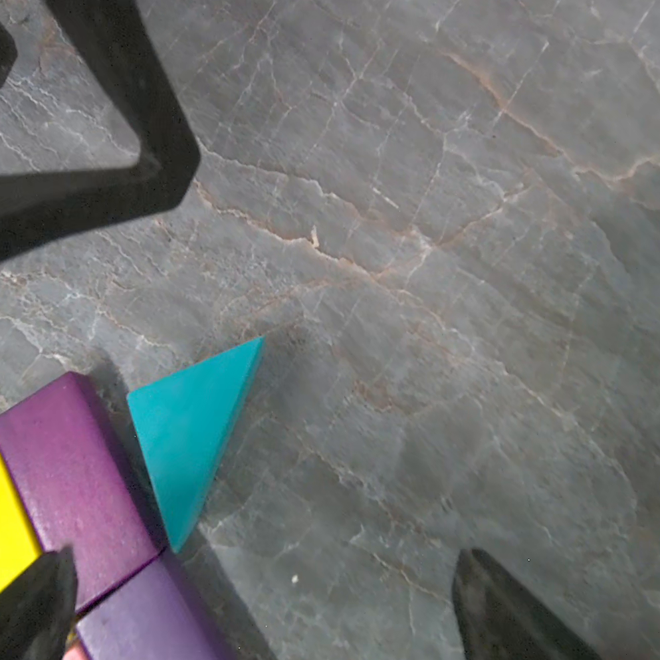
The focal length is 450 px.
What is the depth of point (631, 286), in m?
0.159
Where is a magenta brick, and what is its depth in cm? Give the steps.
Location: (54, 434)
Edges: (35, 393), (120, 583)
Size in pixels = sqrt((120 - 35)^2 + (583 - 393)^2) = 208 px
Physical size: about 5.9 cm
Distance from the camera = focal length * physical size / size in pixels = 450 * 5.9 / 208 = 12.8 cm
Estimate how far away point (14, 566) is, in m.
0.130
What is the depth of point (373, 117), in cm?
17.5
